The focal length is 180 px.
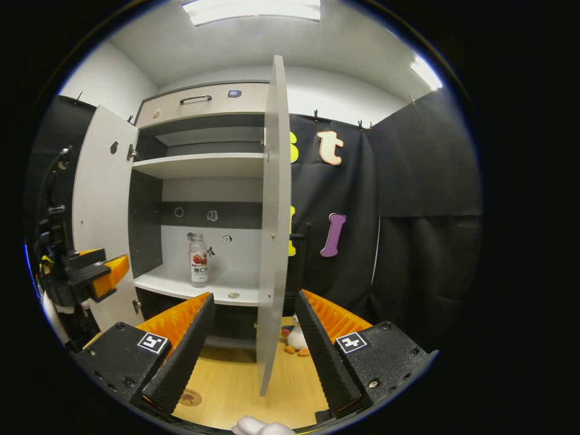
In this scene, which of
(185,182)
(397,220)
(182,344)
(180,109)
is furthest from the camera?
(397,220)

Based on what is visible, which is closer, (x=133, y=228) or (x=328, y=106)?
(x=133, y=228)

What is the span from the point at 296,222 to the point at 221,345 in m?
0.703

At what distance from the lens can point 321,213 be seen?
3.102ft

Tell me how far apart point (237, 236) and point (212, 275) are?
18.1 centimetres

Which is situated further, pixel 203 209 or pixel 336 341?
pixel 203 209

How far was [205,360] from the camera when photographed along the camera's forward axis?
1.232ft

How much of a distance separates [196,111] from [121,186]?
0.331 meters

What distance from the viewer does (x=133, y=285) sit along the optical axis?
374 millimetres

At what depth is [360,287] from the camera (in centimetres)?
100.5

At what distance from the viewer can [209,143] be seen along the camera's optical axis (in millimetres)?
601

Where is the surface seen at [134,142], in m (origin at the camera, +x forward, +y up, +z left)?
(0.352, 0.291, 0.454)

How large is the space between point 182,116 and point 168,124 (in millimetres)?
63

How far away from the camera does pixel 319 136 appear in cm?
94.5

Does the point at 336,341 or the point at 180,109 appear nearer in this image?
the point at 336,341

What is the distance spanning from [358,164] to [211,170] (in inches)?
33.13

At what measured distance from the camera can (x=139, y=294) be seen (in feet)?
1.301

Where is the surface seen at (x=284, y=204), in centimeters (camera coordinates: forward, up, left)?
(22.0, 1.8, 0.6)

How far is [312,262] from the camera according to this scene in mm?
943

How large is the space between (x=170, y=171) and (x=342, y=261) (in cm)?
96.0

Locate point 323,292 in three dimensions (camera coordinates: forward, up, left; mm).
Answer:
(963, -476, -213)

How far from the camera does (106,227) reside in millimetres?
280

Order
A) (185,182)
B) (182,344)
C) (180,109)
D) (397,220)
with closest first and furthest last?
1. (182,344)
2. (180,109)
3. (185,182)
4. (397,220)
